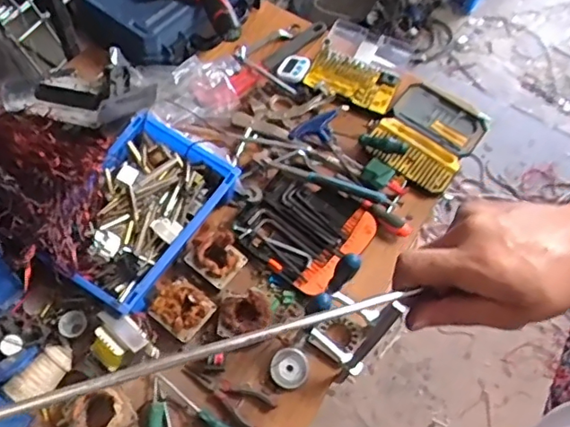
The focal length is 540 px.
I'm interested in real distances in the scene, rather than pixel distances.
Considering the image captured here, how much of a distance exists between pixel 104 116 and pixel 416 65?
1.993 m

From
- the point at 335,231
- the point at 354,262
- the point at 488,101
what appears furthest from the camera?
the point at 488,101

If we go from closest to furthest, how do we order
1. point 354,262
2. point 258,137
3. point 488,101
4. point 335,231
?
point 354,262
point 335,231
point 258,137
point 488,101

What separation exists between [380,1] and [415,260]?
8.386ft

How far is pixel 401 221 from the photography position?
3.485 feet

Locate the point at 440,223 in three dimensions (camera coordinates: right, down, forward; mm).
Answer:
(597, 40, 2088)

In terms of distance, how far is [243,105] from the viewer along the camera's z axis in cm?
112.2

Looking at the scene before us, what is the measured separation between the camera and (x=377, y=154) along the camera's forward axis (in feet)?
3.599

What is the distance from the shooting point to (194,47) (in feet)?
3.877

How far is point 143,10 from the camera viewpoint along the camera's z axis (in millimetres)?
1146

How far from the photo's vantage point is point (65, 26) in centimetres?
129.8

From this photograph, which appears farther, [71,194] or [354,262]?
[71,194]

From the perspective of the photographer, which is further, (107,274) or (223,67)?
(223,67)

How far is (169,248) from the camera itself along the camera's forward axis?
0.886 metres

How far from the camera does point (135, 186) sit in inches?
35.91

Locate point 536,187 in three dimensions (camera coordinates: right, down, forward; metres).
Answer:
(1.070, -0.113, 2.316)

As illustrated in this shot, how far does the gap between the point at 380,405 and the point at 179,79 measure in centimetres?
106.6

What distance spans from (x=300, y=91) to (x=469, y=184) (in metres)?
1.312

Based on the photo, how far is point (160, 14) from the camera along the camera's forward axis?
1.137 metres

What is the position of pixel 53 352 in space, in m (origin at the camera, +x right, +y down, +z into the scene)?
(-0.343, 0.205, 0.797)

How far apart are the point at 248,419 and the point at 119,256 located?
0.323 metres

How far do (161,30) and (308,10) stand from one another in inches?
61.09
